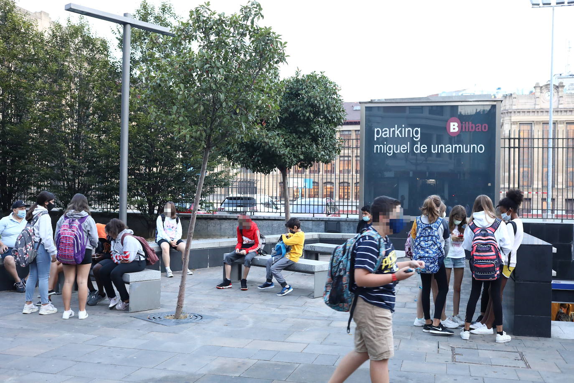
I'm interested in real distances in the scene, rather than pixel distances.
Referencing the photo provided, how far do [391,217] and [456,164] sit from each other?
9557mm

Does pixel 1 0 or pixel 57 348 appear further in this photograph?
pixel 1 0

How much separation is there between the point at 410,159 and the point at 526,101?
44.1 m

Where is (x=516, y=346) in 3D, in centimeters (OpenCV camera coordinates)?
(252, 170, 587)

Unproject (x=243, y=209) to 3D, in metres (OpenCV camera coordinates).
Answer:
(-1.48, 0.61, 18.22)

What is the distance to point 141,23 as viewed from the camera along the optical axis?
9.09 m

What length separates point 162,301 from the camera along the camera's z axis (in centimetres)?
830

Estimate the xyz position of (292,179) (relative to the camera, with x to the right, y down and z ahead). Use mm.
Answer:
(211, -444, 19922)

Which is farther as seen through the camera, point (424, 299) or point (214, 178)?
point (214, 178)

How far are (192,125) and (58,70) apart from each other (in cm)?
1386

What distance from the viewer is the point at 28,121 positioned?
57.3 feet

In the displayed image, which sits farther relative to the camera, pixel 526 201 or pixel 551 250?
pixel 526 201

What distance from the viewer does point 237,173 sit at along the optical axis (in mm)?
18484

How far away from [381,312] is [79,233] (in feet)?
15.2

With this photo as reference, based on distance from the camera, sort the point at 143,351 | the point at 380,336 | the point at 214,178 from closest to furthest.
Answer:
the point at 380,336 < the point at 143,351 < the point at 214,178

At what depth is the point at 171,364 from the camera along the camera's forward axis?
5.12m

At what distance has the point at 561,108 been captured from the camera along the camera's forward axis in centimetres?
4700

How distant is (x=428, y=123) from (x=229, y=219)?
25.7ft

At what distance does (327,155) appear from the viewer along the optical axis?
15.1 m

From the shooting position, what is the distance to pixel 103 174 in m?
18.5

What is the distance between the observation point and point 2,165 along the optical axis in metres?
18.6

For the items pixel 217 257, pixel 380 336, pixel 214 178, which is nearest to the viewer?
pixel 380 336

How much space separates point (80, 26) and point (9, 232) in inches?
533
